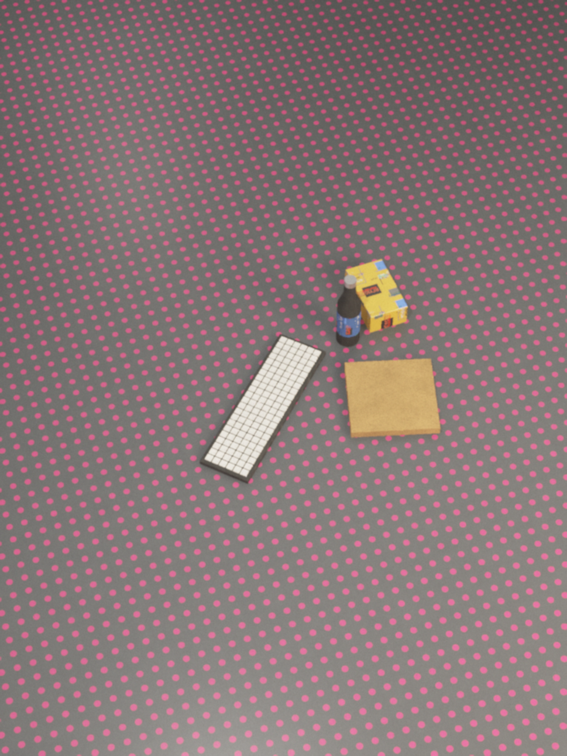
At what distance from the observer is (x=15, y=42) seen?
4.68 meters

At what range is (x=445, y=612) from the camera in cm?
356.0

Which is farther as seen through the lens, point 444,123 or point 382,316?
point 444,123

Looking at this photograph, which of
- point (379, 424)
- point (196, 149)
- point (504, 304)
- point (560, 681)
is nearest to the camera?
point (560, 681)

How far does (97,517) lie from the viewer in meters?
3.71

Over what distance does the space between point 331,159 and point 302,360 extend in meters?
0.72

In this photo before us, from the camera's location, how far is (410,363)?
394.8 centimetres

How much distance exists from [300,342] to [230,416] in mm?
283

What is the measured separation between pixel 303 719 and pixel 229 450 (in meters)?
0.71

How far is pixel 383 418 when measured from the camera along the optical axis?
12.627 feet

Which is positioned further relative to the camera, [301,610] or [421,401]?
[421,401]

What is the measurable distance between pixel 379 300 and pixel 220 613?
0.95 meters

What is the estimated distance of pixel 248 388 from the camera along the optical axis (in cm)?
391.4

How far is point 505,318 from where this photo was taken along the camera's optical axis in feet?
13.32

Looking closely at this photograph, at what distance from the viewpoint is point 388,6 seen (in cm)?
477.5

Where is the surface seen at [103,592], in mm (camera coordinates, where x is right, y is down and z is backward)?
(-410, 489, -3594)

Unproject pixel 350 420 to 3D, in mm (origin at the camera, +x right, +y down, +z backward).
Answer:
(163, 104, -3847)
